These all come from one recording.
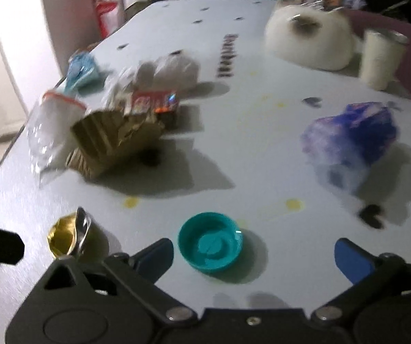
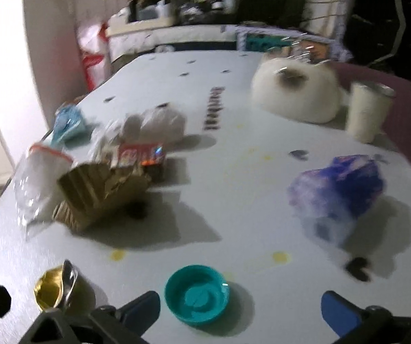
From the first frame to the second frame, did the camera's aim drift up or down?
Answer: up
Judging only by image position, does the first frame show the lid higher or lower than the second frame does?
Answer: higher
